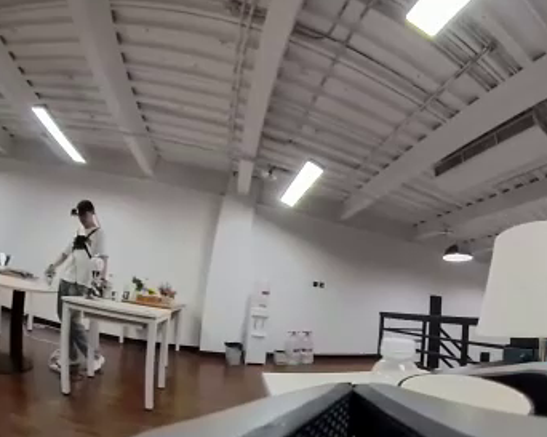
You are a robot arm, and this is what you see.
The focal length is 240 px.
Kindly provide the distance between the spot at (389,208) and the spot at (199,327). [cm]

~405.0 cm

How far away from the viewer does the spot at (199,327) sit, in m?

Its depth is about 3.660 m.

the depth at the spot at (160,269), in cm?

The depth is 379.5 cm.

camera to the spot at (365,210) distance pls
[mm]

Depth: 4716 mm.

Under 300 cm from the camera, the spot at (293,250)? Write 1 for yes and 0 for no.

0

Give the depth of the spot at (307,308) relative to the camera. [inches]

That's 155.9 in.

